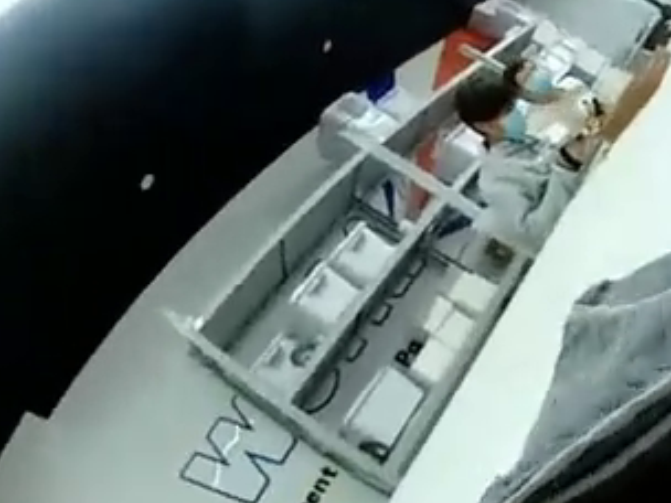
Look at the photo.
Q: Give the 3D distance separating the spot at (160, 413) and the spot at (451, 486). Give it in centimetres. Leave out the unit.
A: 243.9
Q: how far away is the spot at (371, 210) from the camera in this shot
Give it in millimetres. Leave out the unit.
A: 3355
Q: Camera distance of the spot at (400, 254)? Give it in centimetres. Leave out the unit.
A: 243.1
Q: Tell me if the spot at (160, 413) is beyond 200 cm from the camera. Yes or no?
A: Yes.
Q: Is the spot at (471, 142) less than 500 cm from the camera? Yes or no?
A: Yes.
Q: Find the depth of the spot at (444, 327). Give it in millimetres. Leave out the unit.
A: 2545
